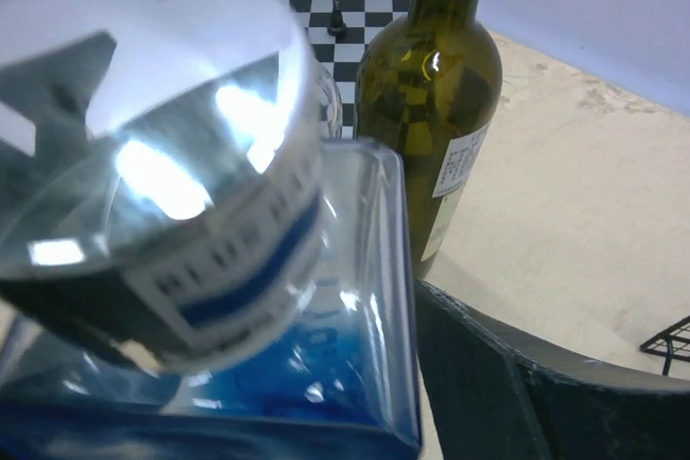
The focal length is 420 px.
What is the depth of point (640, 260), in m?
0.356
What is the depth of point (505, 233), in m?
0.378
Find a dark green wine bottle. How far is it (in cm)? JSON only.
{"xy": [430, 72], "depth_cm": 19.3}
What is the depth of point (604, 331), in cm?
32.5
